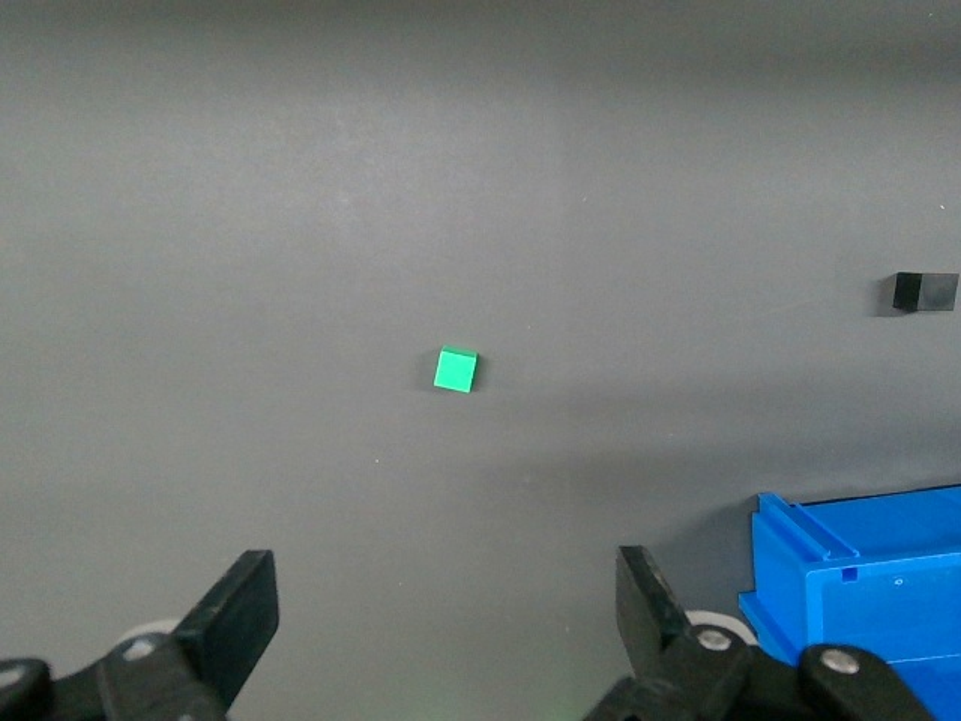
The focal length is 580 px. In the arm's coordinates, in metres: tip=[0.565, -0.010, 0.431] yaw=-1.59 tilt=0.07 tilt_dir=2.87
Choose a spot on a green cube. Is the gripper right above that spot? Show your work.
Green cube: pixel (455, 370)
Spot straight below the gripper: (482, 361)
Offset right in the image ≈ -0.028 m
Offset up in the image ≈ -0.008 m
Image right, in the arm's axes = (cos(yaw), sin(yaw)) = (cos(-1.59), sin(-1.59)) = (-0.019, -1.000)
Image up, in the arm's axes = (-sin(yaw), cos(yaw)) = (1.000, -0.019)
Move = offset right × image right + offset up × image up = -0.028 × (-0.019, -1.000) + (-0.008) × (1.000, -0.019) = (-0.007, 0.028) m
Target = tip + move = (0.565, -0.010) + (-0.007, 0.028) = (0.558, 0.018) m
Distance to move = √((-0.007)² + 0.028²) = 0.029 m
Lined up (within 0.02 m)? 0.029 ≥ 0.02, so no
